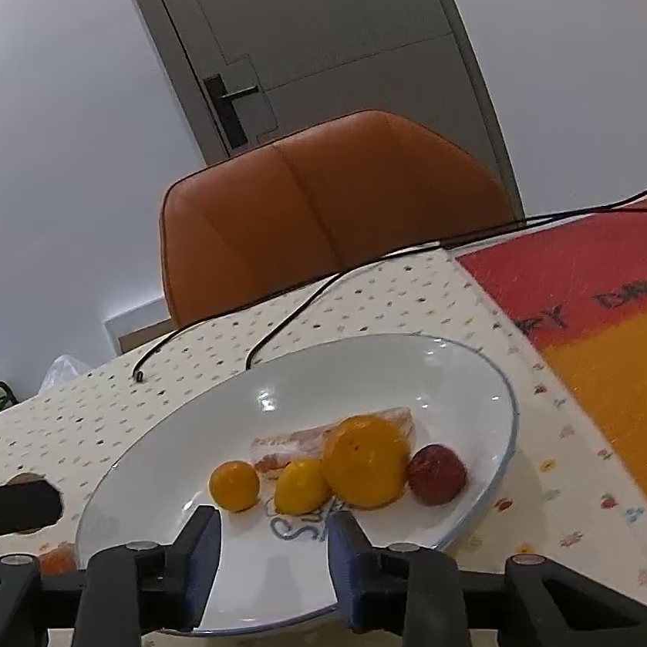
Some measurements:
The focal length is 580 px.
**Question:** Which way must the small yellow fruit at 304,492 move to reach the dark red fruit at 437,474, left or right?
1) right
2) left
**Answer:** 1

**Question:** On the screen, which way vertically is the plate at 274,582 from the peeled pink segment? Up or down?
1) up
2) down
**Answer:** 2

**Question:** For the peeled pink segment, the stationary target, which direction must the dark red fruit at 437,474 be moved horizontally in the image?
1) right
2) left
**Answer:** 2

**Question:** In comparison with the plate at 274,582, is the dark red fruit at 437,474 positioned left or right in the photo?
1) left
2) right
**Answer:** 2

